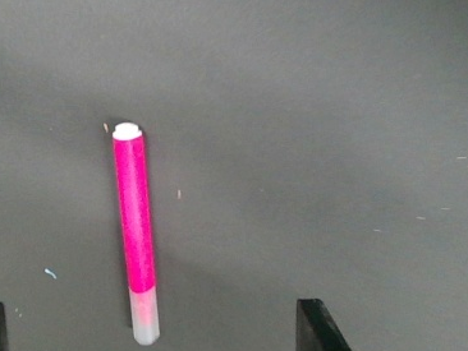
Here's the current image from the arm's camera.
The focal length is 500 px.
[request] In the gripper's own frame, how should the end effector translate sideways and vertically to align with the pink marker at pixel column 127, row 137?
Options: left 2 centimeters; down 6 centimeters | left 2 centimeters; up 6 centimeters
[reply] left 2 centimeters; up 6 centimeters
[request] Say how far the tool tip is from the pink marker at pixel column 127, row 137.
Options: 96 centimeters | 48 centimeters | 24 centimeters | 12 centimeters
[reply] 12 centimeters
